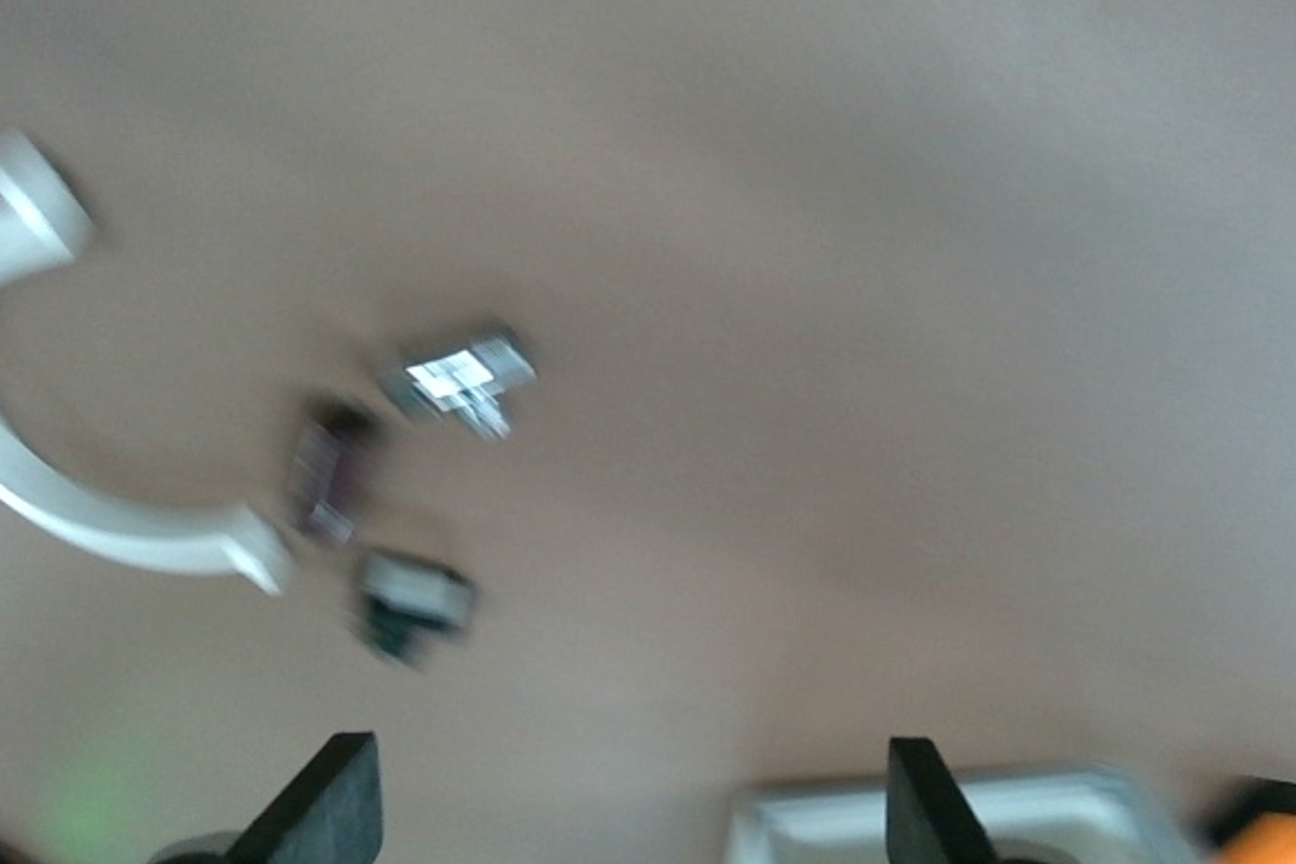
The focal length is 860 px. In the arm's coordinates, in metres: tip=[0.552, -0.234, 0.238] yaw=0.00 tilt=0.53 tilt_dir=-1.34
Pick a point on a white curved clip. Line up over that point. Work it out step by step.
White curved clip: pixel (30, 227)
Going straight down, the gripper lands at: (584, 281)
Offset right in the image ≈ -0.204 m
Offset up in the image ≈ 0.039 m
Image right, in the arm's axes = (cos(yaw), sin(yaw)) = (cos(0.00), sin(0.00)) = (1.000, 0.000)
Image up, in the arm's axes = (-sin(yaw), cos(yaw)) = (0.000, 1.000)
Move = offset right × image right + offset up × image up = -0.204 × (1.000, 0.000) + 0.039 × (0.000, 1.000) = (-0.204, 0.039) m
Target = tip + move = (0.552, -0.234) + (-0.204, 0.039) = (0.348, -0.195) m
Distance to move = √((-0.204)² + 0.039²) = 0.208 m
Lined up to begin with (within 0.02 m)? 0.208 ≥ 0.02, so no
